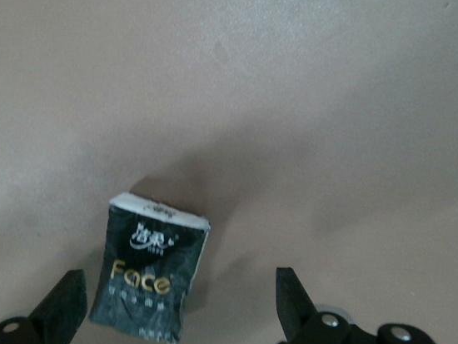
Q1. can u tell if the black wrapper at <148, 279> is left or right of gripper
A1. left

